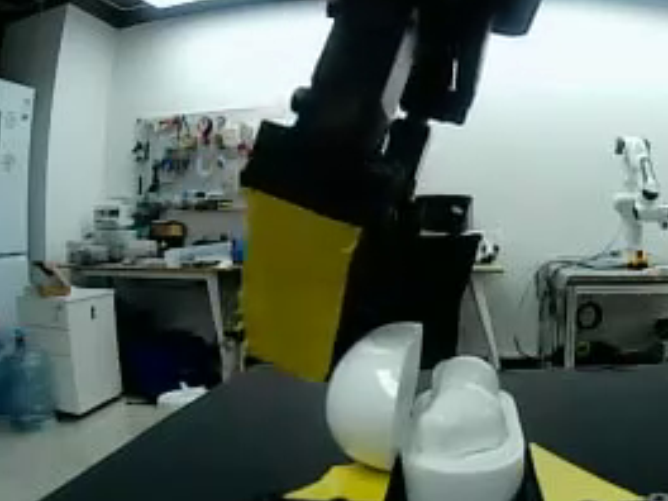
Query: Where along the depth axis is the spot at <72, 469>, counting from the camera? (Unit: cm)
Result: 191
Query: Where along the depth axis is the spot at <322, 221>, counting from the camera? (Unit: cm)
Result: 10
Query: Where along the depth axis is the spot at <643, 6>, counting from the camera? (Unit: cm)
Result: 276
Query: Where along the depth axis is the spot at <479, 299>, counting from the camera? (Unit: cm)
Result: 274
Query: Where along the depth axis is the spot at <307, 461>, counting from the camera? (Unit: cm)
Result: 43
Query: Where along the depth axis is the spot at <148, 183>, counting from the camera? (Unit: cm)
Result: 362
